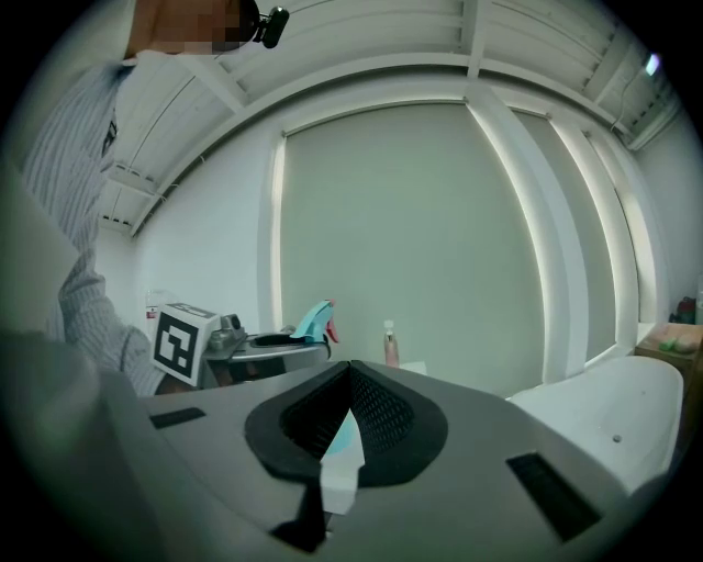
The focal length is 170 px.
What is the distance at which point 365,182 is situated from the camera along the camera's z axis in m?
0.920

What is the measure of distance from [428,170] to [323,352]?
1106 mm

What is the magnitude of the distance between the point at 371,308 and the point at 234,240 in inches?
36.95

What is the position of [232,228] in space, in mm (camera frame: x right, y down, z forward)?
(-786, -334, 935)

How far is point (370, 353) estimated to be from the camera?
825 millimetres

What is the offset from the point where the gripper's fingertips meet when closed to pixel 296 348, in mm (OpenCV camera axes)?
(-58, 27, 73)

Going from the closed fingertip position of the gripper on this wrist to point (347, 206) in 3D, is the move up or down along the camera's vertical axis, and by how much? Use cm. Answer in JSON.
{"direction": "up", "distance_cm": 47.9}

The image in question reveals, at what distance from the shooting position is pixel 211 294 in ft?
3.077

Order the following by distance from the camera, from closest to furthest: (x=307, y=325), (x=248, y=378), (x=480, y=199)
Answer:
(x=248, y=378), (x=307, y=325), (x=480, y=199)

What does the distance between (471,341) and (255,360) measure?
945mm

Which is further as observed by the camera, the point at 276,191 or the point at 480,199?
the point at 276,191

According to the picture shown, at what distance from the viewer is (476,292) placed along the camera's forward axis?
736mm

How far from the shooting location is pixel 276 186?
3.385ft

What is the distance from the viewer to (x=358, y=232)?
35.45 inches

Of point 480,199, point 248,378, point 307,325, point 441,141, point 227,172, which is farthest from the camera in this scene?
point 227,172

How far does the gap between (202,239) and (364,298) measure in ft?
4.305

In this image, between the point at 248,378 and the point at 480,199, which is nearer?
the point at 248,378

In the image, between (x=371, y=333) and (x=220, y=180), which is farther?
(x=220, y=180)

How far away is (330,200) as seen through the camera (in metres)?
0.961

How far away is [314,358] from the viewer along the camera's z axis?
0.609ft

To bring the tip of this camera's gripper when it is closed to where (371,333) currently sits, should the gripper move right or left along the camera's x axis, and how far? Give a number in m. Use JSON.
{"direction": "right", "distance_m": 0.112}

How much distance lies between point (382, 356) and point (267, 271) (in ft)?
2.617

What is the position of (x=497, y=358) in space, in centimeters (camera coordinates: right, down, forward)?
(77.8, 42.4, 67.1)

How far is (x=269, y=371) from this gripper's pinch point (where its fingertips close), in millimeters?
109

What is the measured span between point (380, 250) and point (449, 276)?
0.382 meters

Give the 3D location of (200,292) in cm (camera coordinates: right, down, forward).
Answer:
(-111.8, 9.8, 97.9)

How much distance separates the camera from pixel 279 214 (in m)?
1.038
